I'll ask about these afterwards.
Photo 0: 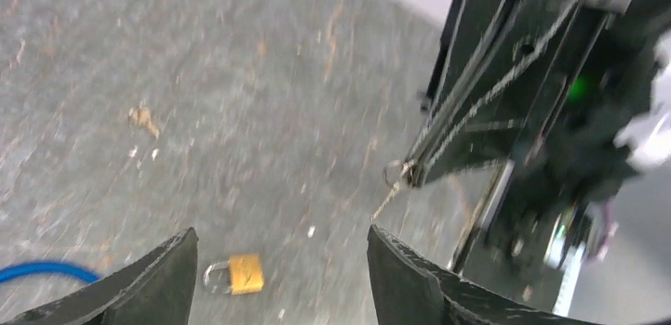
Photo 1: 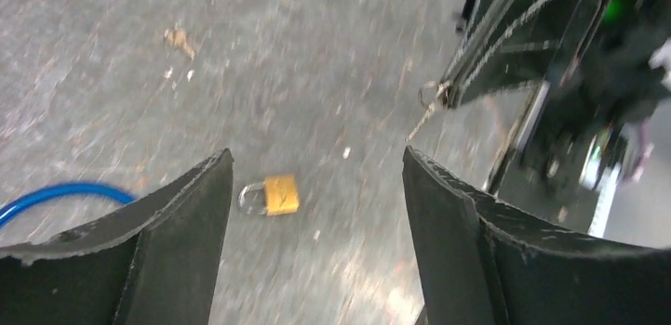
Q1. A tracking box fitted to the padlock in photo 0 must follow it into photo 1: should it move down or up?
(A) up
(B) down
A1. A

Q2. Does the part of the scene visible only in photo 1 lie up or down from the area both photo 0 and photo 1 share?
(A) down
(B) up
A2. A

